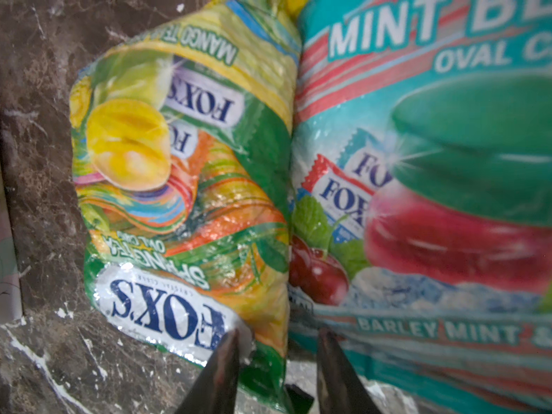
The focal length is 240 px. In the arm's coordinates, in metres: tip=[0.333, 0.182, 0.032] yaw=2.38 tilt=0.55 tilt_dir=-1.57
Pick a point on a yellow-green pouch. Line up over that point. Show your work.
Yellow-green pouch: at (188, 183)
Where the gripper would land: (275, 343)
Gap right in the picture ≈ -0.019 m
Gap up in the picture ≈ 0.059 m
Picture right, in the arm's axes = (cos(yaw), sin(yaw)) = (cos(2.38), sin(2.38)) = (-0.724, 0.690)
Picture up, in the arm's axes = (-sin(yaw), cos(yaw)) = (-0.690, -0.724)
Move = gap right × picture right + gap up × picture up = -0.019 × (-0.724, 0.690) + 0.059 × (-0.690, -0.724) = (-0.027, -0.056) m
New position = tip + move = (0.333, 0.182) + (-0.027, -0.056) = (0.306, 0.126) m
Distance to move = √((-0.027)² + (-0.056)²) = 0.062 m
Already lined up (within 0.02 m)? 0.062 ≥ 0.02, so no
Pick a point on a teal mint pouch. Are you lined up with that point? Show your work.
Teal mint pouch: at (452, 183)
Where the gripper would land: (275, 343)
Gap right in the picture ≈ 0.054 m
Gap up in the picture ≈ 0.060 m
Picture right, in the arm's axes = (cos(yaw), sin(yaw)) = (cos(2.38), sin(2.38)) = (-0.724, 0.690)
Picture up, in the arm's axes = (-sin(yaw), cos(yaw)) = (-0.690, -0.724)
Move = gap right × picture right + gap up × picture up = 0.054 × (-0.724, 0.690) + 0.060 × (-0.690, -0.724) = (-0.080, -0.006) m
New position = tip + move = (0.333, 0.182) + (-0.080, -0.006) = (0.253, 0.176) m
Distance to move = √((-0.080)² + (-0.006)²) = 0.080 m
Lined up (within 0.02 m)? 0.080 ≥ 0.02, so no
